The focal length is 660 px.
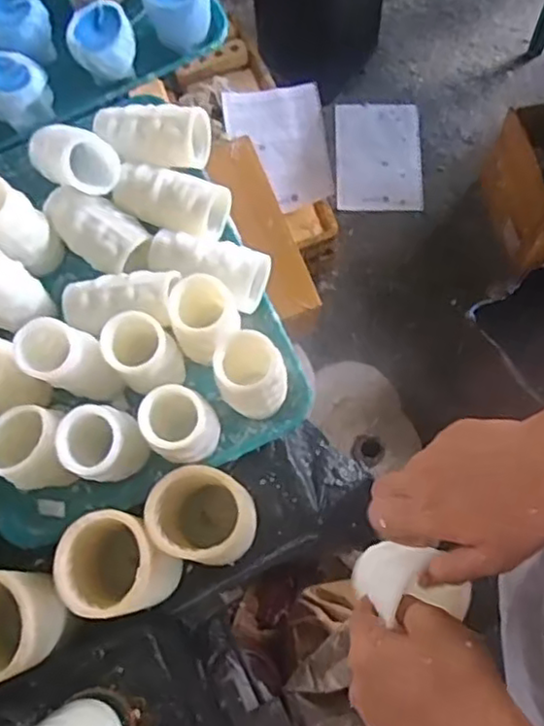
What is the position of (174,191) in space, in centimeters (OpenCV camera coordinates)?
(-9.8, -17.6, 71.4)

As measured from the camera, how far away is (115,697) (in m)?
0.59

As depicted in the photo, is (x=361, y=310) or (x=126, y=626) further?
(x=361, y=310)

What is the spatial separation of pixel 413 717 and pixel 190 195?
53.8 centimetres

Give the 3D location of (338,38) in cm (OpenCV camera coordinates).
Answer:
(15.6, -70.8, 148.2)

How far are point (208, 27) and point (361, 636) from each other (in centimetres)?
69.8

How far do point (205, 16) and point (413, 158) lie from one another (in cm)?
84.7

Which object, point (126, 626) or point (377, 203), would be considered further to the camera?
point (377, 203)

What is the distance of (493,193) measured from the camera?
137.9cm

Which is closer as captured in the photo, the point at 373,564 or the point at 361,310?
the point at 373,564

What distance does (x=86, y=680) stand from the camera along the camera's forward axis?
596mm

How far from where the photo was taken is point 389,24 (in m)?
1.62

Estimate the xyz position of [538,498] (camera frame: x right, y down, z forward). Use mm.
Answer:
(164, 83, 383)

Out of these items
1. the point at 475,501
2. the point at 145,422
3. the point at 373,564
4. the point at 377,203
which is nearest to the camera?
the point at 475,501

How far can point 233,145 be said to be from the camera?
112.8cm

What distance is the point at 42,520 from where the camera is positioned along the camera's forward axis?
68.7cm

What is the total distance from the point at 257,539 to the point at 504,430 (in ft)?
1.09

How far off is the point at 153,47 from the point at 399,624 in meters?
0.71

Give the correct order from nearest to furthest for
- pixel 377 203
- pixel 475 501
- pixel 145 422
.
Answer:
pixel 475 501 → pixel 145 422 → pixel 377 203

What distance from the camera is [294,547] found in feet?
2.18

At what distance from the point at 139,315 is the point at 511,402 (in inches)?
38.47

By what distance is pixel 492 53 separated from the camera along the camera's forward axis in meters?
1.61

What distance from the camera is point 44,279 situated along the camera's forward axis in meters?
0.76
